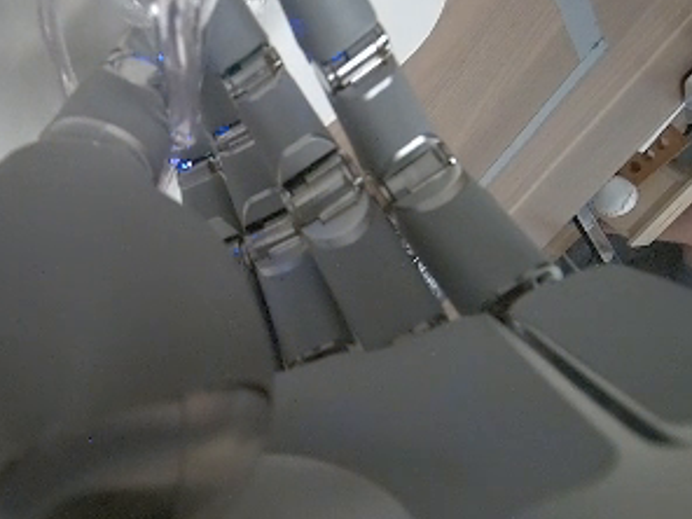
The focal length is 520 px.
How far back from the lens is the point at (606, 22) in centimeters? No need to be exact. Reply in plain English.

In camera coordinates, the point at (606, 22) has a depth of 39 centimeters.

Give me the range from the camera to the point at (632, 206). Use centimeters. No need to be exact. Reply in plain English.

The estimated depth of the point at (632, 206) from the camera is 116 centimeters.

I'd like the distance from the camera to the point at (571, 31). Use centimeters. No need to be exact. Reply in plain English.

The camera is separated from the point at (571, 31) by 37 centimeters.

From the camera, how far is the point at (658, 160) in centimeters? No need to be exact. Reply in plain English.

The distance from the camera to the point at (658, 160) comes out to 113 centimeters.

